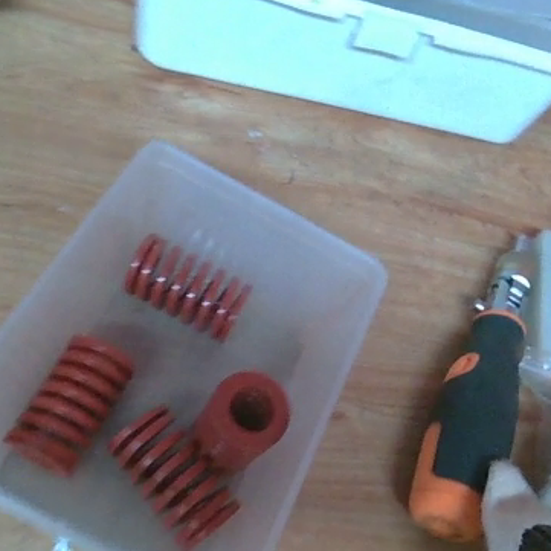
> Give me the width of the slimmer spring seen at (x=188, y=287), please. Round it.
0.03 m
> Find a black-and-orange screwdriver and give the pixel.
(x=470, y=432)
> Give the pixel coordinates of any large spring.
(x=70, y=405)
